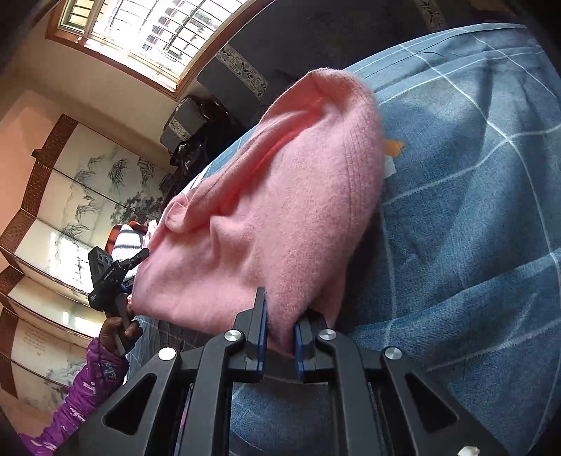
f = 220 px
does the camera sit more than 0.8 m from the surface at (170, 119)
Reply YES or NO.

YES

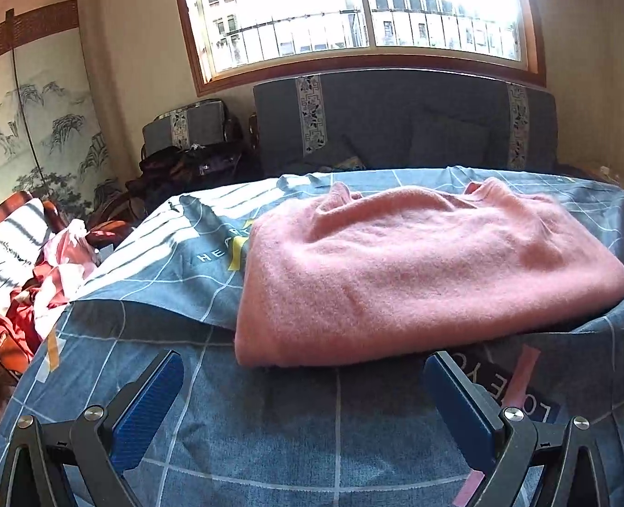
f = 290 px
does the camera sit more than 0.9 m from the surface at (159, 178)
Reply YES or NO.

YES

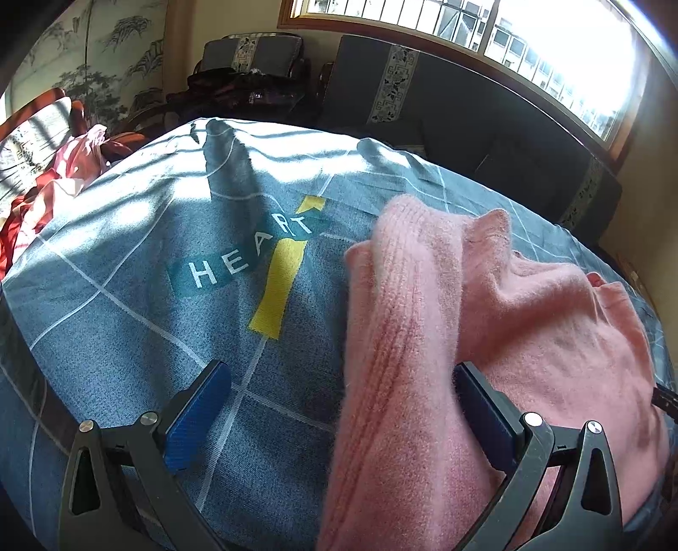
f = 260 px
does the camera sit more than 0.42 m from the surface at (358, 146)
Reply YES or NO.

NO

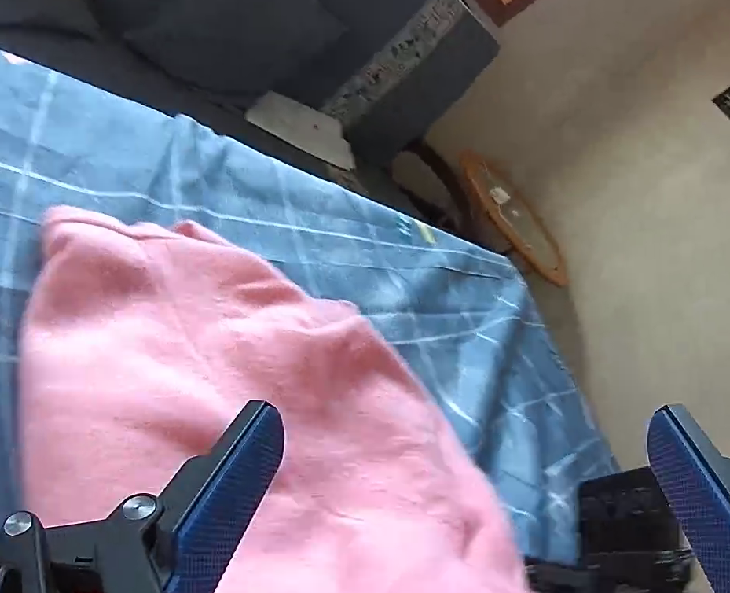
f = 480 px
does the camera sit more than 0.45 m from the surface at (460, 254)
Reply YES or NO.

YES

